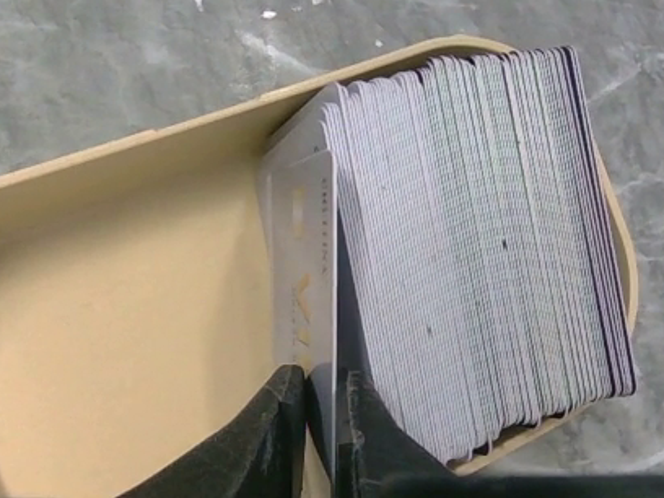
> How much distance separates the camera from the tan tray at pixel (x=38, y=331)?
180 millimeters.
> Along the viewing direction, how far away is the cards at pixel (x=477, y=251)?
158 millimeters.
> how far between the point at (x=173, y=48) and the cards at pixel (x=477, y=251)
107 millimeters.
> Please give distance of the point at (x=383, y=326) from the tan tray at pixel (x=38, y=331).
91 millimeters.
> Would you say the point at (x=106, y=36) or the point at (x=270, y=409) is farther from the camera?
The point at (x=106, y=36).
